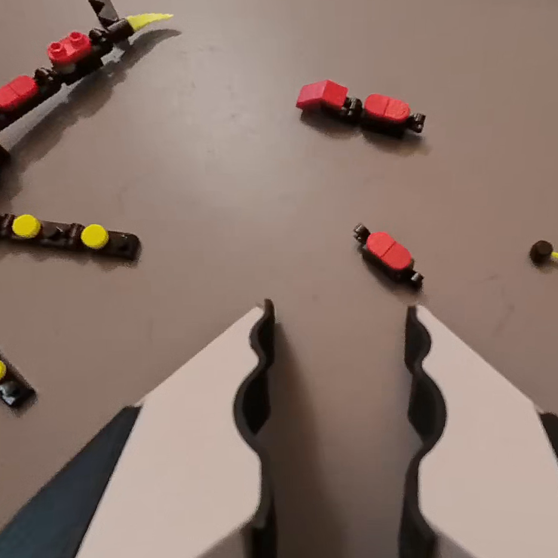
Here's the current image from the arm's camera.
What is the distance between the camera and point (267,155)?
7 inches
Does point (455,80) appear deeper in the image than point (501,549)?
Yes
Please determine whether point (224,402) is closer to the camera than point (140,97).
Yes
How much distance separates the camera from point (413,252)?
6 inches
